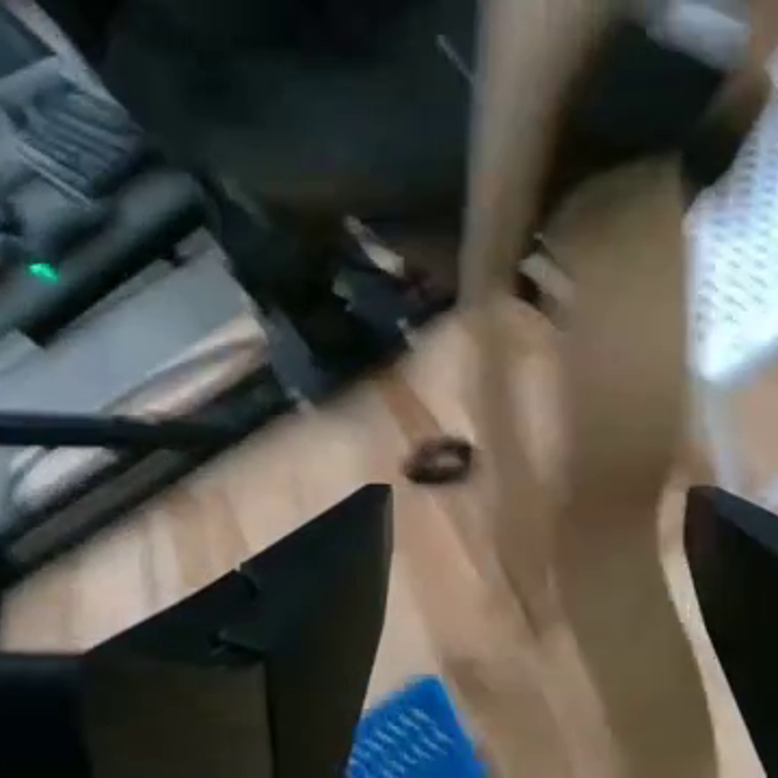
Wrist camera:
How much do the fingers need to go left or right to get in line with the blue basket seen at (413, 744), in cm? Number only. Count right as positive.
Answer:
-4.3
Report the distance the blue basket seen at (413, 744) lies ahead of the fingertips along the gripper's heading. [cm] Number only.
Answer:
18.0
